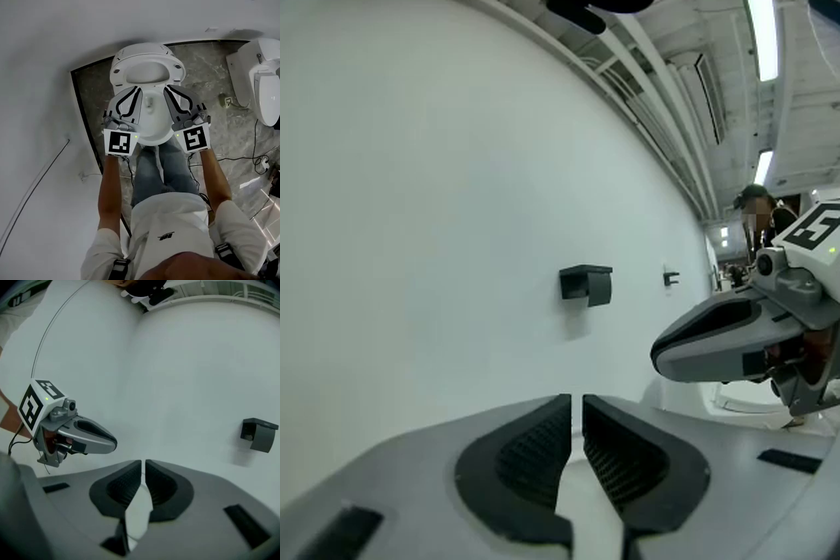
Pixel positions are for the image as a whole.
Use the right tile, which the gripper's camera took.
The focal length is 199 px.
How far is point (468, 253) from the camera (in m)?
0.446
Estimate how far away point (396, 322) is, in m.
0.319
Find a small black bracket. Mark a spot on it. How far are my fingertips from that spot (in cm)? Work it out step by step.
Where the fingertips would meet: pixel (588, 389), depth ≈ 11.0 cm
Small black bracket: pixel (587, 285), depth ≈ 60.8 cm
Ahead = object depth − fingertip depth = 60.8 − 11.0 = 49.8 cm
Right of the fingertips ≈ 3.2 cm
Down from the fingertips ≈ -8.9 cm
Straight-line distance = √(ahead² + right² + down²) = √(49.8² + 3.2² + (-8.9)²) = 50.7 cm
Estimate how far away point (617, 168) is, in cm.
111.0
